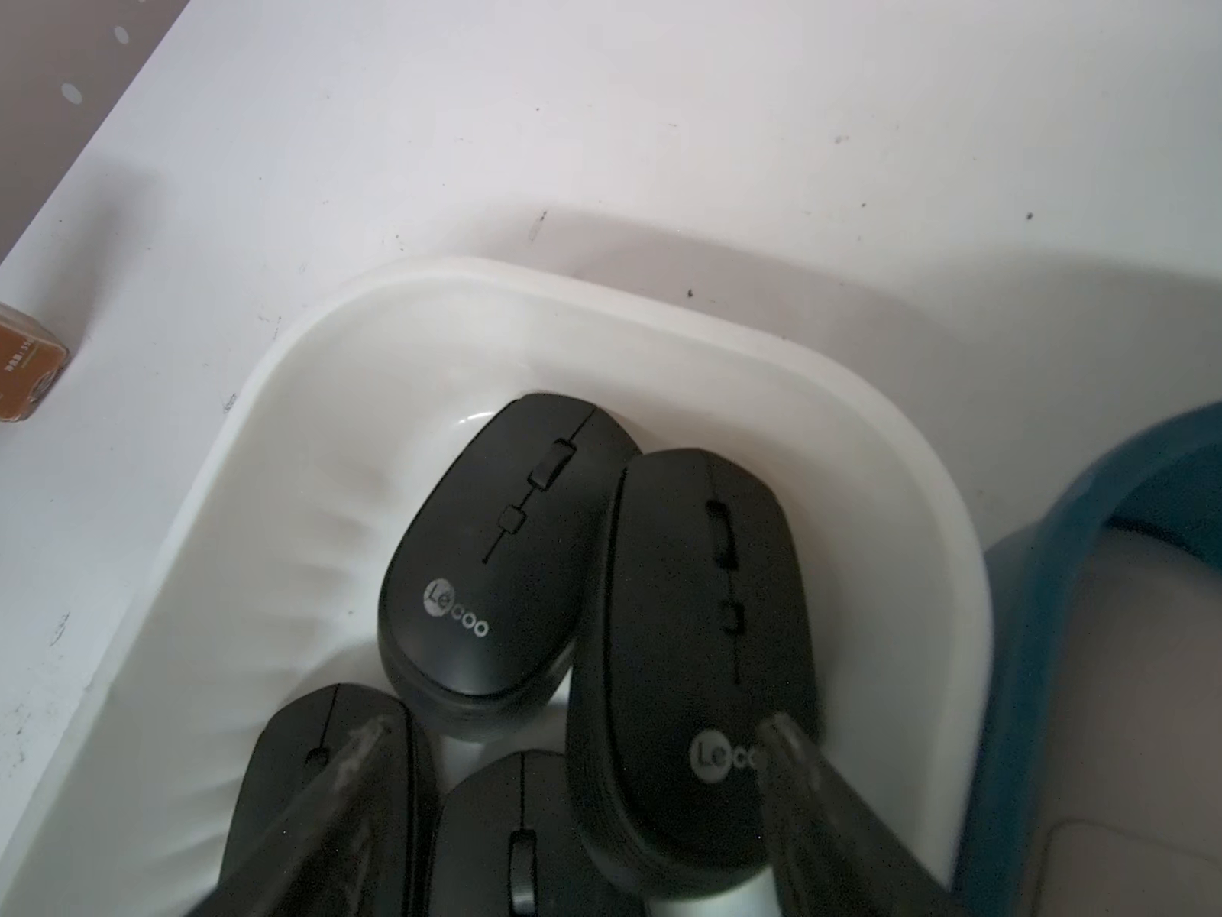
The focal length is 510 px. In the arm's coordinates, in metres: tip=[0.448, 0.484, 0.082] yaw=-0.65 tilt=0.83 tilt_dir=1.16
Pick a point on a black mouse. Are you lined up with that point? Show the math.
Black mouse: pixel (483, 590)
Going straight down, the gripper lands at: (596, 734)
Error right in the picture ≈ -0.034 m
Error up in the picture ≈ 0.030 m
Picture right, in the arm's axes = (cos(yaw), sin(yaw)) = (cos(-0.65), sin(-0.65)) = (0.796, -0.605)
Picture up, in the arm's axes = (-sin(yaw), cos(yaw)) = (0.605, 0.796)
Move = error right × picture right + error up × picture up = -0.034 × (0.796, -0.605) + 0.030 × (0.605, 0.796) = (-0.009, 0.044) m
New position = tip + move = (0.448, 0.484) + (-0.009, 0.044) = (0.439, 0.528) m
Length of the move = √((-0.009)² + 0.044²) = 0.045 m
Lined up (within 0.02 m)? 0.045 ≥ 0.02, so no
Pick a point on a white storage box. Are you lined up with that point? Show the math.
White storage box: pixel (376, 390)
Going straight down, the gripper lands at: (596, 734)
Error right in the picture ≈ -0.065 m
Error up in the picture ≈ 0.082 m
Picture right, in the arm's axes = (cos(yaw), sin(yaw)) = (cos(-0.65), sin(-0.65)) = (0.796, -0.605)
Picture up, in the arm's axes = (-sin(yaw), cos(yaw)) = (0.605, 0.796)
Move = error right × picture right + error up × picture up = -0.065 × (0.796, -0.605) + 0.082 × (0.605, 0.796) = (-0.002, 0.105) m
New position = tip + move = (0.448, 0.484) + (-0.002, 0.105) = (0.446, 0.589) m
Length of the move = √((-0.002)² + 0.105²) = 0.105 m
Lined up (within 0.02 m)? 0.105 ≥ 0.02, so no
